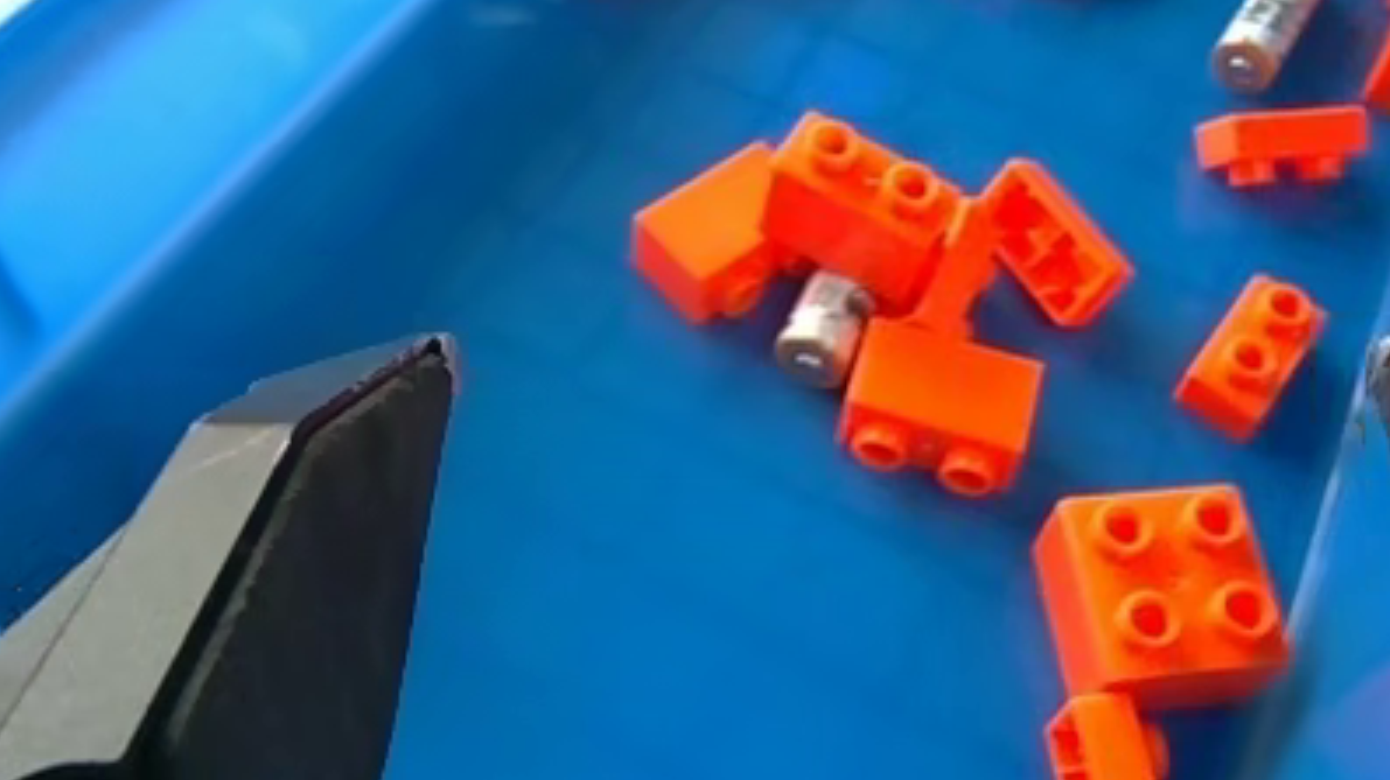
Query: From the orange brick @ (1237,379), in which camera directions and by how much does the battery @ (1251,47) lie? Left/right, up/down, forward/back please. (in inches)
Result: Right 0.7 in; up 2.6 in; forward 1.8 in.
Query: Is the width of the orange brick @ (1237,379) small enough for fingers that open to 1 in?
Result: Yes.
